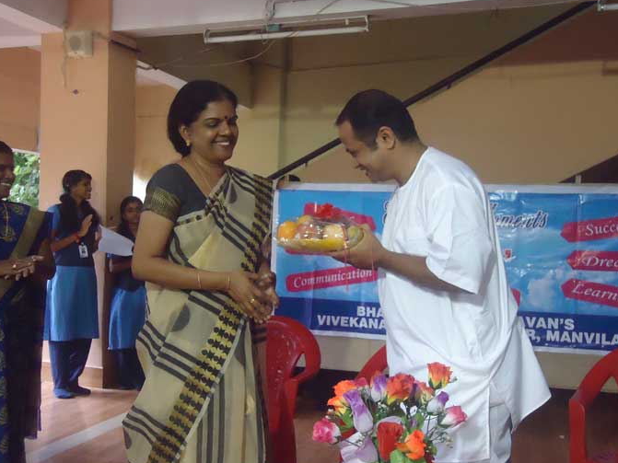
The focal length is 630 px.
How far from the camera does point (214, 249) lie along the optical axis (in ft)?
5.66

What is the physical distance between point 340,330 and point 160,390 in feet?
7.48

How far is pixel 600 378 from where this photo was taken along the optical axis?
2.33m

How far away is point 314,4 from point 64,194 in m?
2.26

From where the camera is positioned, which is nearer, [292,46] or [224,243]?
[224,243]

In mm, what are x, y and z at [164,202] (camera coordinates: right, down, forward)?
(-377, -74, 1671)

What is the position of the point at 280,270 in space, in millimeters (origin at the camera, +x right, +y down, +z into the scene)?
(-182, 248, 4069)

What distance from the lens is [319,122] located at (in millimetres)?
7657

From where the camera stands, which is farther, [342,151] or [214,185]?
[342,151]

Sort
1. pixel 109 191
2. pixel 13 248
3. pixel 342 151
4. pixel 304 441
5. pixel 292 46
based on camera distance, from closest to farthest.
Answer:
1. pixel 13 248
2. pixel 304 441
3. pixel 109 191
4. pixel 342 151
5. pixel 292 46

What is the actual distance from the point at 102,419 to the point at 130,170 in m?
2.10

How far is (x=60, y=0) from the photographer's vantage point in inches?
202

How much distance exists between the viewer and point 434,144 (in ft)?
17.7

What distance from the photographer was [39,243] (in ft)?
7.83

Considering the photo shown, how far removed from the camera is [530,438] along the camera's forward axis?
12.5 feet

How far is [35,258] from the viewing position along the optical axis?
7.45 ft

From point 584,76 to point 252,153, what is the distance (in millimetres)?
3961

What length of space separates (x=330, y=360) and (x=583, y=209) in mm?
1760

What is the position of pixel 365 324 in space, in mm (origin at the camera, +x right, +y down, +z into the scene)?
(345, 572, 3878)

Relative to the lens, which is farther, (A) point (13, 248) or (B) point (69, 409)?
(B) point (69, 409)

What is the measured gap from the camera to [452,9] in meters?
4.39

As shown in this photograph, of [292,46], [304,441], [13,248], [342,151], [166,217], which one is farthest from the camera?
[292,46]

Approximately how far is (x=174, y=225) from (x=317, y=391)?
3.29 metres
